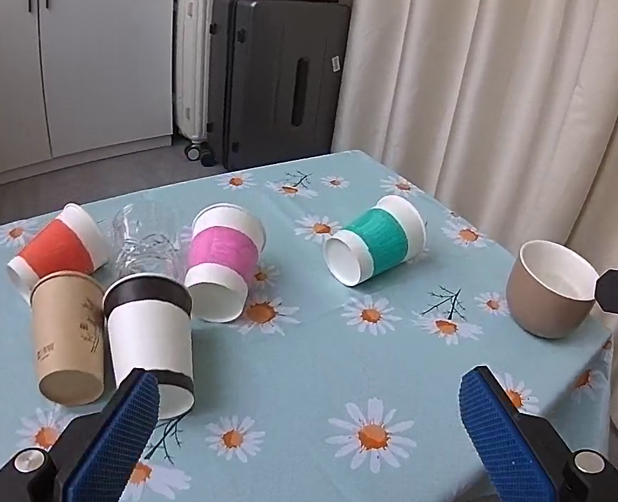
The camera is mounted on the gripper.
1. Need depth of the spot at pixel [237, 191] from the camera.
56.8 cm
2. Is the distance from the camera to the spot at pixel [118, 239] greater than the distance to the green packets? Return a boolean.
not found
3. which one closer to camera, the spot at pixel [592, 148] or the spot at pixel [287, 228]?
the spot at pixel [287, 228]
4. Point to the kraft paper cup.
[69, 341]
